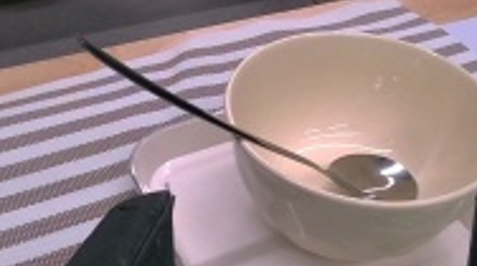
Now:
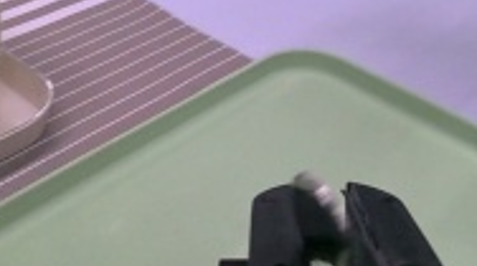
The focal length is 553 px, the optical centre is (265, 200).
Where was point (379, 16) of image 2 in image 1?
out of view
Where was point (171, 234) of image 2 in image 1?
out of view
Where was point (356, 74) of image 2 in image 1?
out of view
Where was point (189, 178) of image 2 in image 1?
out of view
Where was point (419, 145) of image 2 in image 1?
out of view
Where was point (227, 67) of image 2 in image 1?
out of view
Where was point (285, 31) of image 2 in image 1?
out of view
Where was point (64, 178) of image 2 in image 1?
out of view
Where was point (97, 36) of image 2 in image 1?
out of view
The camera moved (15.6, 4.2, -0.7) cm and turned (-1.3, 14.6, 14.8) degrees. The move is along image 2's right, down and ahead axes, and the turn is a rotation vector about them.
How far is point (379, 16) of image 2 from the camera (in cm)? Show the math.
Match in image 1: out of view, so can't triangulate
Depth by eye ≈ 41.1 cm
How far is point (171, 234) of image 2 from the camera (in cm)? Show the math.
Match in image 1: out of view, so can't triangulate
Depth by eye ≈ 24.7 cm
